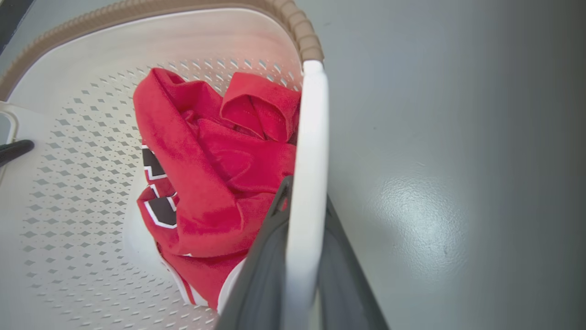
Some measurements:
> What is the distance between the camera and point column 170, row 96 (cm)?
16.2cm or so.
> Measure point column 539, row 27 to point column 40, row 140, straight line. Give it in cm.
It's about 52.2cm.
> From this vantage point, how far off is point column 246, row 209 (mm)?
It's 140mm away.
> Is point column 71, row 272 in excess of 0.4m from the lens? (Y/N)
N
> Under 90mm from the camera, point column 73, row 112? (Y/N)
N
